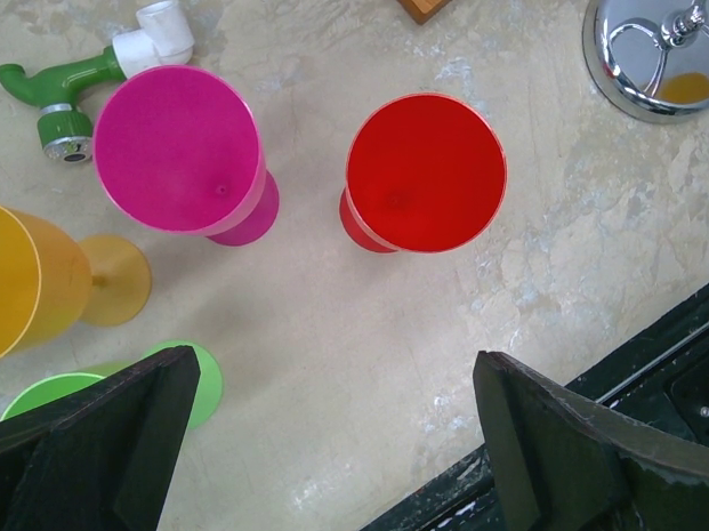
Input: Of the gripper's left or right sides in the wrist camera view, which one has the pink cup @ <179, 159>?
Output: left
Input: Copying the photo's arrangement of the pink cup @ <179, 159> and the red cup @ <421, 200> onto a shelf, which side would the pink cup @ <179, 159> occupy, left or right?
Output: left
